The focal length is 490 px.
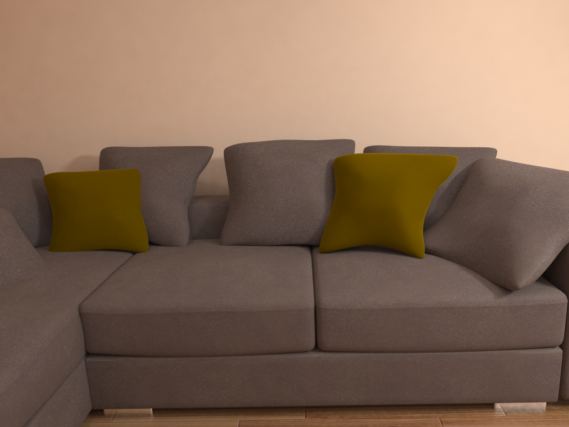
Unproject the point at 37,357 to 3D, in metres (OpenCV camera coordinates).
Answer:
(-0.87, 0.51, 1.74)

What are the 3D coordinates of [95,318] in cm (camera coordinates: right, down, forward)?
(-79, 44, 207)

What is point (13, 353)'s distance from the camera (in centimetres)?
169

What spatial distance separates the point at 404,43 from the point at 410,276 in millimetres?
1677

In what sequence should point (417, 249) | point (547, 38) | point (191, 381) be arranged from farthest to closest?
point (547, 38) > point (417, 249) > point (191, 381)

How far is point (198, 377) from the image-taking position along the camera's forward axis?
2.12m

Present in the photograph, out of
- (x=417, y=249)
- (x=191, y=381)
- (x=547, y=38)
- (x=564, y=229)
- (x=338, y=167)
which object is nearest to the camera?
(x=564, y=229)

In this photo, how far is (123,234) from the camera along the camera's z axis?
2.72 m

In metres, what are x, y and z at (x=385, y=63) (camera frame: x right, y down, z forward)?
(0.65, -0.97, 3.17)

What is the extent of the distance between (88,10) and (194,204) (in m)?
1.44

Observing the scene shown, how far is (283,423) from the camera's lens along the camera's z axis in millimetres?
2115

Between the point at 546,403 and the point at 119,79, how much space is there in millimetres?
3016

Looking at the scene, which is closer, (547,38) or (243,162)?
(243,162)

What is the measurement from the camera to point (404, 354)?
206 centimetres

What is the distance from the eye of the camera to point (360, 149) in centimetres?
331

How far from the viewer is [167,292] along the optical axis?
2.13m

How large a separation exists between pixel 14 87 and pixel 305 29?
6.45ft

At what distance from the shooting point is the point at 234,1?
3.11 metres

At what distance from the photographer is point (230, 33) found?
3.16 m

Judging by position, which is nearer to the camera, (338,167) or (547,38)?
(338,167)

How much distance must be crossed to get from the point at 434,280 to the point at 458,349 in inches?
11.8

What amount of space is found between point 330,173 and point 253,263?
71cm

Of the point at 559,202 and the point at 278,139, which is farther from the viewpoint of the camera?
the point at 278,139
